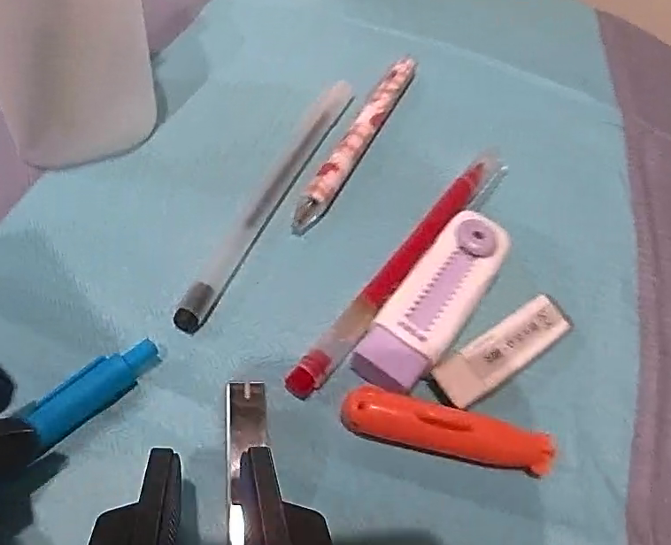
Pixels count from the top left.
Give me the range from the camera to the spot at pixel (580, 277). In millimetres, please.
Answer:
around 206 mm
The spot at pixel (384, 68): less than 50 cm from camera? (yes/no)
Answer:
yes
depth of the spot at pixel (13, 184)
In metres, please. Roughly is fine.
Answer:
around 0.20 m
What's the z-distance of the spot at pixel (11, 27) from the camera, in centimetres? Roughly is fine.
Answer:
around 15 cm
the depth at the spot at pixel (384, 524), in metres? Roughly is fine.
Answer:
around 0.14 m
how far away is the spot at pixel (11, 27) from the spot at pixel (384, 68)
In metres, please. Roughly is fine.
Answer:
around 0.18 m
